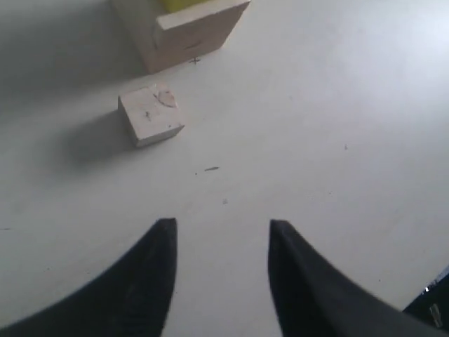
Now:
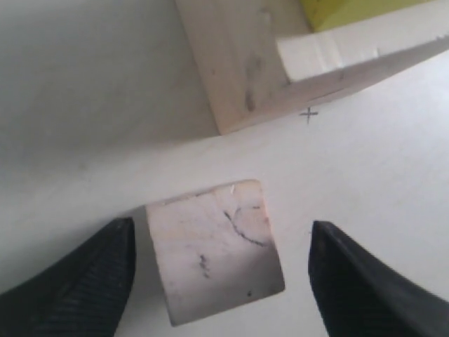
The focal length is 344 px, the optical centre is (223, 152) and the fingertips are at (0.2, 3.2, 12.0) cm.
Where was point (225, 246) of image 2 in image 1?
[156, 108]
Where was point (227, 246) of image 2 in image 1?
[157, 108]
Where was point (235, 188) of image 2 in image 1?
[156, 85]
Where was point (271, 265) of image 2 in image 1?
[177, 115]
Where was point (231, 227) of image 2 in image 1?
[157, 100]
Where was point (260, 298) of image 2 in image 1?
[176, 131]
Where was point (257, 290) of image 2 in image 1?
[173, 124]
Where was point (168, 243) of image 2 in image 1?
[131, 107]
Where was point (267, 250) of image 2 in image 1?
[174, 109]
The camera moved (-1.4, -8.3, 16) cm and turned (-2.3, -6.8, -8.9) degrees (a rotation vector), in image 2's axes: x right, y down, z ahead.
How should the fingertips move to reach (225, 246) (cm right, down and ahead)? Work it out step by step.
Match in image 1: (156, 108)
Lens distortion: small
Corrected for the turn = (156, 108) rotated by (2.3, 6.8, 8.9) degrees = (206, 88)
Disparity in y = 88 - 246 = -158 px
Pixels from centre = 88 - 152 = -64 px
Depth = (focal length * move down - pixels from centre * move ahead) / disparity = (344 * (-8.3) - (-64) * 16) / (-158) = (-2855.2 - (-1024)) / (-158) = -1831.2 / (-158) = 11.6 cm
Right of the camera = (x - centre x) * depth / focal length = (225 - 223) * 11.6 / 344 = 0.1 cm
Down from the camera = (y - centre y) * depth / focal length = (246 - 152) * 11.6 / 344 = 3.2 cm
Offset = (right, down, depth) - fingertips = (0.1, 3.2, 11.6) - (0.2, 3.2, 12.0) = (-0.1, 0.0, -0.4) cm
Between the fingers? yes
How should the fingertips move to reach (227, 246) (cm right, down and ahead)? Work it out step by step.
Match in image 1: (157, 108)
Lens distortion: small
Corrected for the turn = (157, 108) rotated by (2.3, 6.8, 8.9) degrees = (207, 88)
Disparity in y = 88 - 246 = -158 px
Pixels from centre = 88 - 152 = -64 px
Depth = (focal length * move down - pixels from centre * move ahead) / disparity = (344 * (-8.3) - (-64) * 16) / (-158) = (-2855.2 - (-1024)) / (-158) = -1831.2 / (-158) = 11.6 cm
Right of the camera = (x - centre x) * depth / focal length = (227 - 223) * 11.6 / 344 = 0.1 cm
Down from the camera = (y - centre y) * depth / focal length = (246 - 152) * 11.6 / 344 = 3.2 cm
Offset = (right, down, depth) - fingertips = (0.1, 3.2, 11.6) - (0.2, 3.2, 12.0) = (-0.1, 0.0, -0.4) cm
Between the fingers? yes
